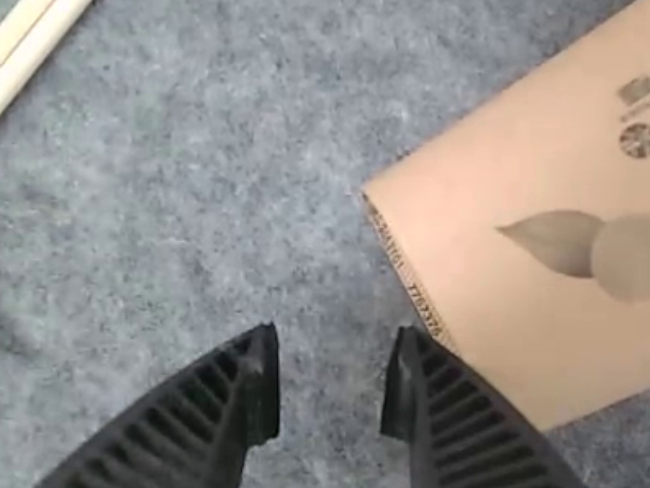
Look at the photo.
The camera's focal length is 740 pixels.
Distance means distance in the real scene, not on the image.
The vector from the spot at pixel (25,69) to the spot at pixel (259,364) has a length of 8.9 centimetres.
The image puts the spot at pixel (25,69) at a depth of 16.1 centimetres.
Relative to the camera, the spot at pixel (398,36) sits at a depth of 17.2 centimetres.
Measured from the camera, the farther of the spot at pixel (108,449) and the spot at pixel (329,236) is the spot at pixel (329,236).
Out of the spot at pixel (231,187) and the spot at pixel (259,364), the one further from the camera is the spot at pixel (231,187).
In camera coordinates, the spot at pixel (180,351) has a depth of 15.7 centimetres.
